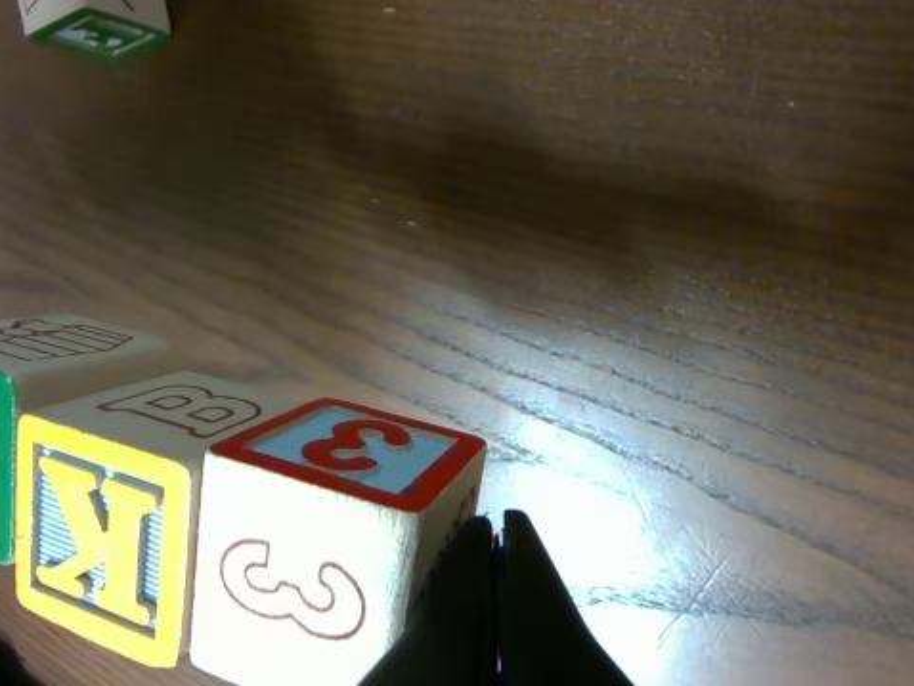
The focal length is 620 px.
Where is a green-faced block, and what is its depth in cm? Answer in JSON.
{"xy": [108, 27], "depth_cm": 19.2}
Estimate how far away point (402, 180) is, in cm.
17.9
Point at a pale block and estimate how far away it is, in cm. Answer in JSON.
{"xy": [341, 488], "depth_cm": 7.8}
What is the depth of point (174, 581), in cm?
8.5
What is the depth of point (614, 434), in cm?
16.4
